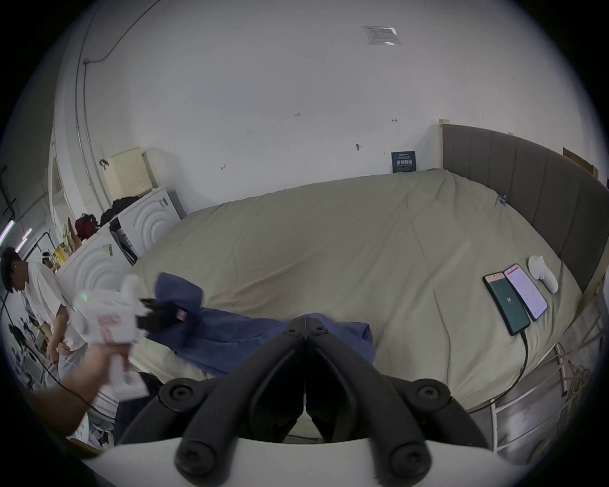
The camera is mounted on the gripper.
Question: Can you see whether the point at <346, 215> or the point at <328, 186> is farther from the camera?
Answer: Between the point at <346, 215> and the point at <328, 186>, the object deeper in the scene is the point at <328, 186>.

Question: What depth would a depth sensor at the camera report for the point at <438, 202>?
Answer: Looking through the camera, the point at <438, 202> is about 0.555 metres away.

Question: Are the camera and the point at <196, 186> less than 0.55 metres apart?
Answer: no

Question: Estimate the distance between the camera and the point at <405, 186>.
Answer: The distance between the lens and the point at <405, 186> is 0.743 metres.

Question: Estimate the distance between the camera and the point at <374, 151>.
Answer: The z-distance from the camera to the point at <374, 151> is 1.021 metres.

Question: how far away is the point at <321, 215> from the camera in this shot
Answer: From the lens, the point at <321, 215> is about 0.692 metres away.

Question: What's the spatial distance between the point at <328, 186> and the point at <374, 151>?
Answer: The distance separating the point at <328, 186> and the point at <374, 151> is roughly 0.426 metres.

